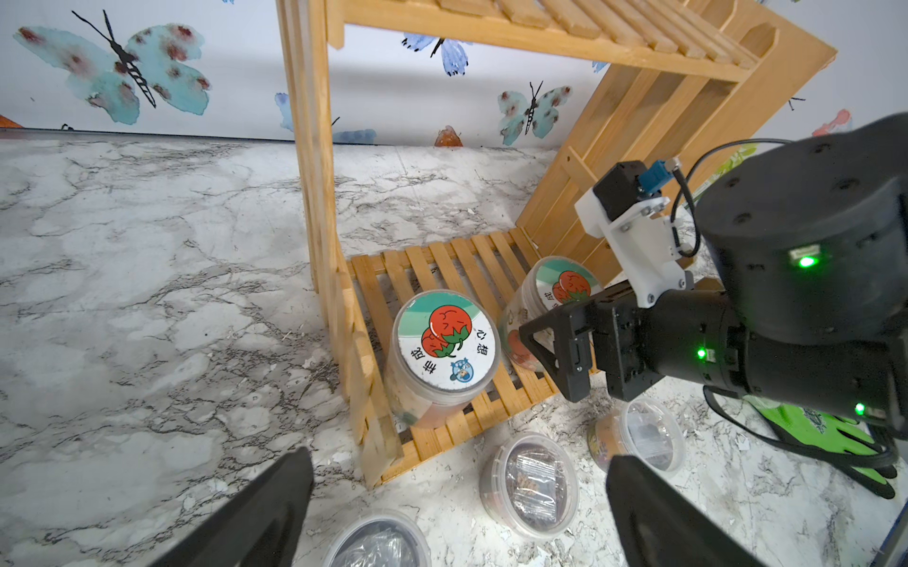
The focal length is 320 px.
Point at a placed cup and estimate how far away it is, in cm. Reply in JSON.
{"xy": [528, 479], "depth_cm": 24.7}
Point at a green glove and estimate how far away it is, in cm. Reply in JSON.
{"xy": [802, 426], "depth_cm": 42.8}
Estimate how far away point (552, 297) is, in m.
0.29
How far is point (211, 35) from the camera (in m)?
0.35
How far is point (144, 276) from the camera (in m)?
0.30
